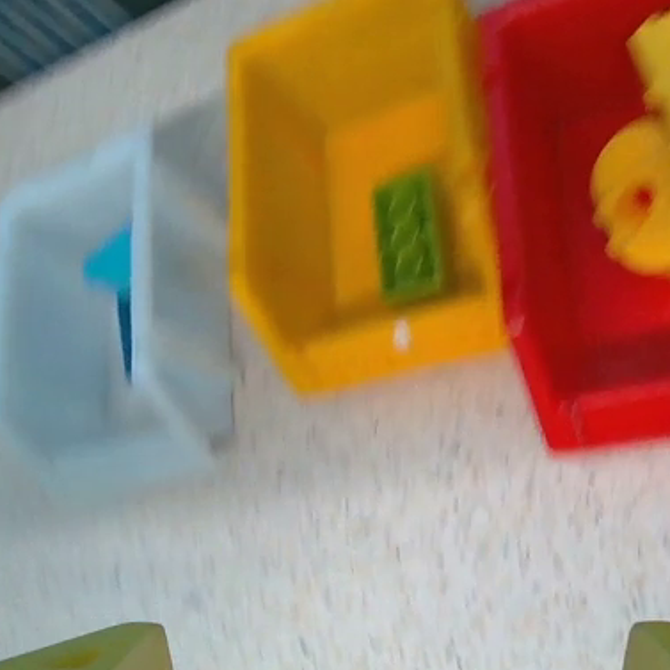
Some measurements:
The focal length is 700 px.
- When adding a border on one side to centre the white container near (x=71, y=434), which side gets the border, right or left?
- left
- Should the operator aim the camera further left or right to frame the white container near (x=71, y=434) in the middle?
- left
